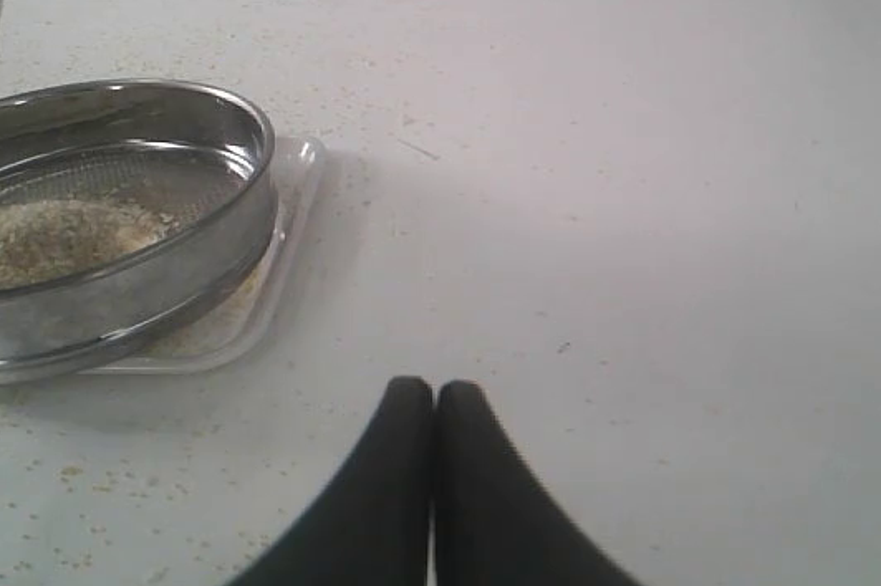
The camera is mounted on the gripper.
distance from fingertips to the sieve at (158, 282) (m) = 0.250
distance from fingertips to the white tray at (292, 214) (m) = 0.329
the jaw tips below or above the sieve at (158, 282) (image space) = below
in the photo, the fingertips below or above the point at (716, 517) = above
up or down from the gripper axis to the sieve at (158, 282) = down
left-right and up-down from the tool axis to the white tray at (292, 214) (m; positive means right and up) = -0.073, -0.077
